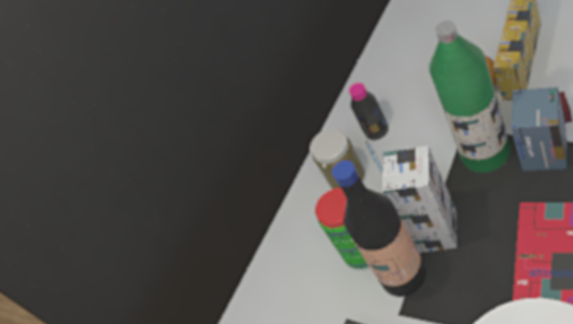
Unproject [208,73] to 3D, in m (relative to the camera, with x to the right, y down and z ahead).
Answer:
(-0.131, -0.153, 1.409)

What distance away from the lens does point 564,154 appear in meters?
1.242

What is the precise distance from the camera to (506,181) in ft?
4.267

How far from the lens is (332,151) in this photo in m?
1.343

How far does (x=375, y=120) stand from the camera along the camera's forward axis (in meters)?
1.418

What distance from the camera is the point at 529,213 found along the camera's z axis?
122.6 cm

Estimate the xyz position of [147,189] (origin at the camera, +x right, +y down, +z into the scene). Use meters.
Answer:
(-0.217, 0.042, 1.341)

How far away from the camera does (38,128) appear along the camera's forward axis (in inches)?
45.16

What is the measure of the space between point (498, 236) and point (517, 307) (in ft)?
0.488

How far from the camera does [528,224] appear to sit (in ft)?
3.990

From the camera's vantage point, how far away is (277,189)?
1.650m

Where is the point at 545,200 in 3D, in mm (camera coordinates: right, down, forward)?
(414, 65, 1252)

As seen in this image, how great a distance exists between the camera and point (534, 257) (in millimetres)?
1181
